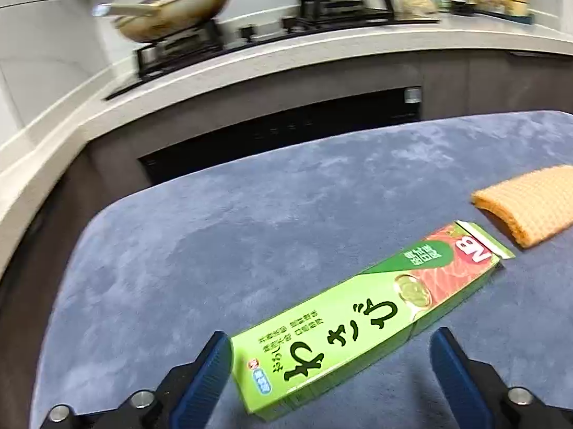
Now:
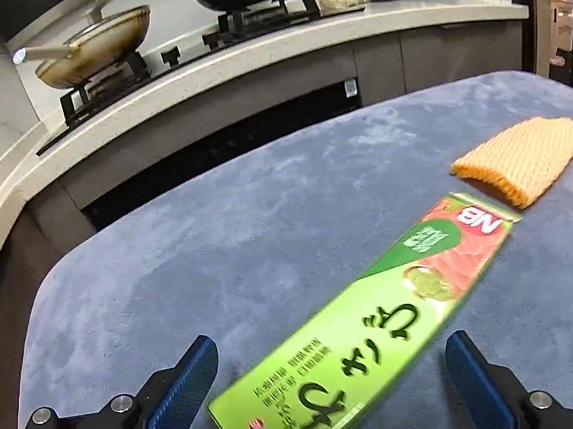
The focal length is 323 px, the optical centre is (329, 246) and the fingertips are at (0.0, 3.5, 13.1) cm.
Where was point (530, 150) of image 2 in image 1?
[548, 195]
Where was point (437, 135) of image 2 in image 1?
[472, 164]
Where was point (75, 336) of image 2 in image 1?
[117, 271]
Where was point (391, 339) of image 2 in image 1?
[370, 325]
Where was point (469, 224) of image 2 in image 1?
[464, 250]
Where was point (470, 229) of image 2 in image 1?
[463, 255]
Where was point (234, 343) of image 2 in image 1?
[253, 304]
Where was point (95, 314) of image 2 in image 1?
[139, 257]
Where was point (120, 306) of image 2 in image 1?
[163, 254]
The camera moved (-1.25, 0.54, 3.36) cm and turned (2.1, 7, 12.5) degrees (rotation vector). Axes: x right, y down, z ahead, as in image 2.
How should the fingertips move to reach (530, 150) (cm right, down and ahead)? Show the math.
Same point in image 1: (548, 195)
Lens distortion: noticeable, but triangulation still works here
With the camera's turn undone = (548, 195) rotated by (-2.1, -7, -12.5) degrees = (480, 171)
Disparity in x = 480 - 530 = -50 px
Pixels from centre = 480 - 329 = 151 px
Depth = (focal length · move right - pixels from centre · move ahead) / disparity = (323 · (-1.25) - 151 · 3.36) / (-50) = (-403.75 - 507.36) / (-50) = -911.11 / (-50) = 18.2 cm
Right of the camera ≈ 13.8 cm
Down from the camera ≈ -6.6 cm
Offset = (right, down, depth) - fingertips = (13.8, -6.6, 18.2) - (0.0, 3.5, 13.1) = (13.8, -10.1, 5.1) cm
Is that point where the fingertips would close? no
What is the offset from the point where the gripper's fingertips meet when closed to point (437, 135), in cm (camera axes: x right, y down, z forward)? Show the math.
Same point in image 1: (472, 164)
Lens distortion: too large to triangulate
Estimated depth ≈ 25.3 cm
Right of the camera ≈ 9.2 cm
Down from the camera ≈ -9.4 cm
Offset = (right, down, depth) - fingertips = (9.2, -9.4, 25.3) - (0.0, 3.5, 13.1) = (9.2, -12.9, 12.2) cm
Is that point where the fingertips would close? no
